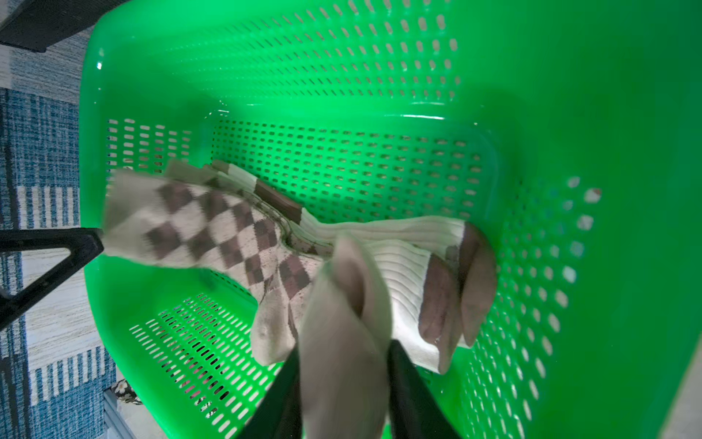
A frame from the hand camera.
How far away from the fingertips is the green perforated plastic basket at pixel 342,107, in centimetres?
16 centimetres
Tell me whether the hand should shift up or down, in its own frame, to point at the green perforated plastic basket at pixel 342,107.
up
